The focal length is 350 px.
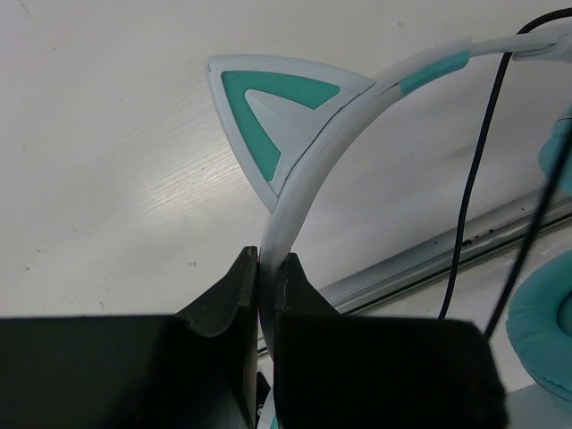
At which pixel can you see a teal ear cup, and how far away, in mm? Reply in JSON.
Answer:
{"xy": [544, 335], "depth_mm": 155}

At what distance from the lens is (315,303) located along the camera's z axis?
87mm

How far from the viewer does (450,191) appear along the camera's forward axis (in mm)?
339

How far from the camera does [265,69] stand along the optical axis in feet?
0.352

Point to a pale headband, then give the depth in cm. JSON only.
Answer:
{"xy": [308, 170], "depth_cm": 11.4}

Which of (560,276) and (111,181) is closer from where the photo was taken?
(560,276)

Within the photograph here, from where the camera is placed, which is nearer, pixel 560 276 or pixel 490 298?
pixel 560 276

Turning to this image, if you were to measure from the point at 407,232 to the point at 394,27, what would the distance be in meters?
0.192

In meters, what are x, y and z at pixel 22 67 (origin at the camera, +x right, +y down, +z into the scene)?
(-0.263, -0.150, 0.347)

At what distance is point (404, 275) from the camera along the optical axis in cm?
35.9

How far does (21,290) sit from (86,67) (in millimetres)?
258

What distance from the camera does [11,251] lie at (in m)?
0.385

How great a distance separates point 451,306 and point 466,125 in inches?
7.02

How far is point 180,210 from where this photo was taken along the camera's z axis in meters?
0.363

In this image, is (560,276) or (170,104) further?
(170,104)

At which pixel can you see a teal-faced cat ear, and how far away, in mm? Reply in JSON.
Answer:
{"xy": [273, 116], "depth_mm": 111}

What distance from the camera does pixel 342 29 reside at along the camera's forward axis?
32.0 cm

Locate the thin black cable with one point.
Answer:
(472, 180)

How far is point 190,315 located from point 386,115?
30.3cm

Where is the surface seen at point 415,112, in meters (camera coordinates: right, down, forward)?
(0.121, -0.099, 0.328)

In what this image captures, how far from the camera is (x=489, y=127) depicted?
12.85 inches
